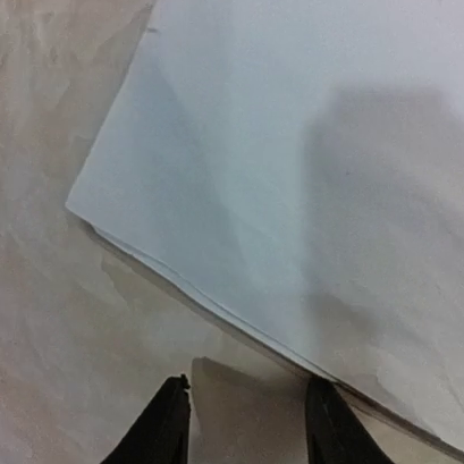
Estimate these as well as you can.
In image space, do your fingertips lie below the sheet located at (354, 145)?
Yes.

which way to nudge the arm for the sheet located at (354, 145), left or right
right

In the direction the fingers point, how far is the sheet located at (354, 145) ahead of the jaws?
Close to 19 mm.

